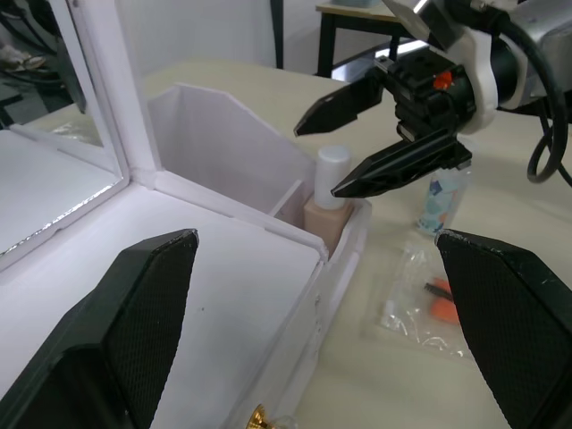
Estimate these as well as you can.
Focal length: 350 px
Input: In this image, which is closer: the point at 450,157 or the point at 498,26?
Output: Looks like the point at 498,26.
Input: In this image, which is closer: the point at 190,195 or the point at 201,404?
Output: Looks like the point at 201,404.
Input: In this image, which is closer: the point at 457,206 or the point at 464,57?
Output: Looks like the point at 464,57.
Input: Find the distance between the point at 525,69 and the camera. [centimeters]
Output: It's about 20.5 centimetres away.
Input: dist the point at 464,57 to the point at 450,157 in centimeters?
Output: roughly 5.8 centimetres
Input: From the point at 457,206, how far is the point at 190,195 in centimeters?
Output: The distance is about 25.3 centimetres.
